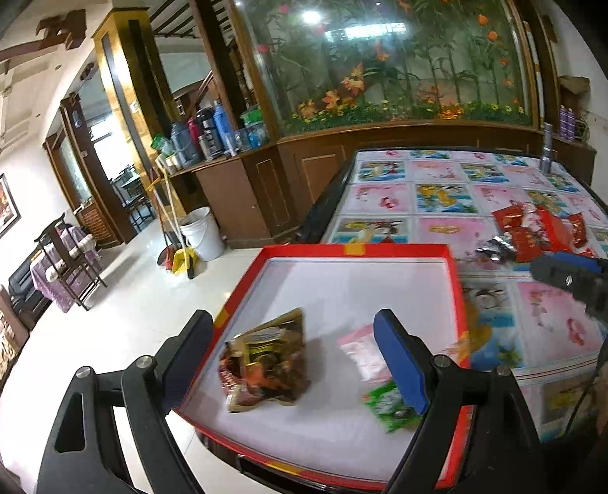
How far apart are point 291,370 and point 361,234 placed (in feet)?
0.886

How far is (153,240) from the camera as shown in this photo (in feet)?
8.592

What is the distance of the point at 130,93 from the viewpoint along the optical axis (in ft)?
4.164

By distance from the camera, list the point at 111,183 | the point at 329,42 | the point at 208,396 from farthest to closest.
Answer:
the point at 111,183 → the point at 329,42 → the point at 208,396

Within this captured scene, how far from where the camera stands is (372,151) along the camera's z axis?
698 mm

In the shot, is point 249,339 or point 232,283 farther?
point 232,283

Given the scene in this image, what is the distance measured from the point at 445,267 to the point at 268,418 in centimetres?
25.7

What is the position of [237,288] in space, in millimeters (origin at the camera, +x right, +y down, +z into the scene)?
(-85, 53, 295)

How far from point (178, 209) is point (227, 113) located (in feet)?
3.100

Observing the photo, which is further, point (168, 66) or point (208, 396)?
point (168, 66)

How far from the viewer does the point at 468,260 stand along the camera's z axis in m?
0.281

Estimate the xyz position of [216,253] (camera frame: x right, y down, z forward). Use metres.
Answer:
(-0.718, 0.049, 1.870)

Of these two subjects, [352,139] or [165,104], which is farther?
[165,104]

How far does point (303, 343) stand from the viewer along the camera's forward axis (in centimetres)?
21.2

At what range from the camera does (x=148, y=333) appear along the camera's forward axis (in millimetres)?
1329

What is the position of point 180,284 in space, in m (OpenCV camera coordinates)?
(-0.984, 0.297, 1.716)

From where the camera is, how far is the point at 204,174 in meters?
1.539

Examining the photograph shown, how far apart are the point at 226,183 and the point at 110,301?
1719mm

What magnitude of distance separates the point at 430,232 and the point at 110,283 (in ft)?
9.746

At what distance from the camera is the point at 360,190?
52.1cm

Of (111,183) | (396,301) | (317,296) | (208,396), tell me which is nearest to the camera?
(208,396)

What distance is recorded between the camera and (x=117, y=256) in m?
2.602

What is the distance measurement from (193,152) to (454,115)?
1803 mm
